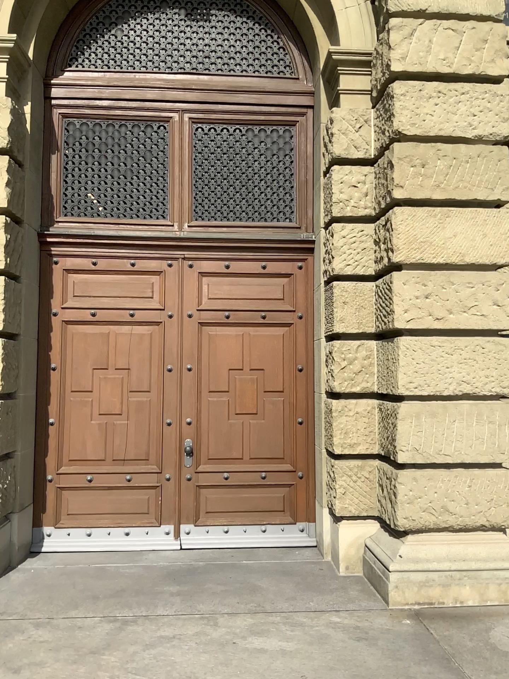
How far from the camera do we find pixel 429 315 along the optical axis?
4.37 metres

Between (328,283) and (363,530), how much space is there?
6.82ft

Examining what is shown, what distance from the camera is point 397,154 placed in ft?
14.8

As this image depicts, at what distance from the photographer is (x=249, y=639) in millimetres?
3463

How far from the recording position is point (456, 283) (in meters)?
4.37

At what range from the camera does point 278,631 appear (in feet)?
11.8

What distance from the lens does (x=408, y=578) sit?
4.02 m

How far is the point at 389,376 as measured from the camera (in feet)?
14.9

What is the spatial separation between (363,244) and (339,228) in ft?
0.94

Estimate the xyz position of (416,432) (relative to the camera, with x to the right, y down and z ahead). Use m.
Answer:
(1.24, 0.77, 4.32)

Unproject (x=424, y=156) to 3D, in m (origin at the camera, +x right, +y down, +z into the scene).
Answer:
(1.35, -1.39, 4.46)

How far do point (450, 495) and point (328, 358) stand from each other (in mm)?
1457

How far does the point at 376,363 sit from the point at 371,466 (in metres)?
0.85

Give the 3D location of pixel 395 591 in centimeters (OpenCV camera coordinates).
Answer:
(100, 184, 400)

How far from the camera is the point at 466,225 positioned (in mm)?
4395

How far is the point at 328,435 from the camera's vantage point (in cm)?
491

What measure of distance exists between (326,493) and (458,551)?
1.23m
